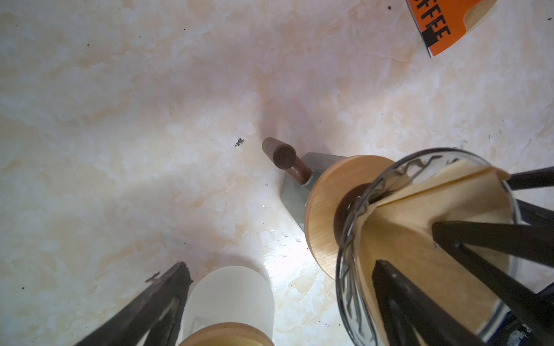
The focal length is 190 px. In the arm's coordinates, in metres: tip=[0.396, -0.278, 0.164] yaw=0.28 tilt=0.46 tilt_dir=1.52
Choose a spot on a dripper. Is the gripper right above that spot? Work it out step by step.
Dripper: at (321, 209)
Going straight down, the gripper lands at: (258, 204)
Offset right in the image ≈ 0.039 m
Offset up in the image ≈ 0.018 m, ignoring height (the point only appears below the landing spot because of the viewpoint)
Image right, in the arm's axes = (cos(yaw), sin(yaw)) = (cos(0.28), sin(0.28)) = (0.961, 0.276)
Image up, in the arm's axes = (-sin(yaw), cos(yaw)) = (-0.276, 0.961)
Move = offset right · image right + offset up · image up = 0.039 · (0.961, 0.276) + 0.018 · (-0.276, 0.961) = (0.033, 0.028) m
New position = tip + move = (0.396, -0.278) + (0.033, 0.028) = (0.429, -0.250) m
Distance to move = √(0.033² + 0.028²) = 0.043 m
Lined up (within 0.02 m)? 0.043 ≥ 0.02, so no
